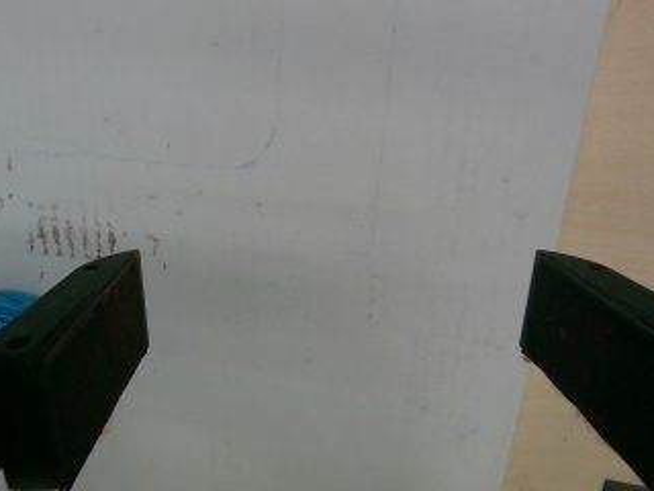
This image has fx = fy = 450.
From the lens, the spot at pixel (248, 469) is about 0.352 meters away.
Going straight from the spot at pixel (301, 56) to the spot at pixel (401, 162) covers 0.096 meters.
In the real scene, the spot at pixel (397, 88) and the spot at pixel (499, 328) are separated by 0.178 meters, point to point.
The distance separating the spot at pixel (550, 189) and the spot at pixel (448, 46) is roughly 0.114 meters.
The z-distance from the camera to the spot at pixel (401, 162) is 0.301 meters.
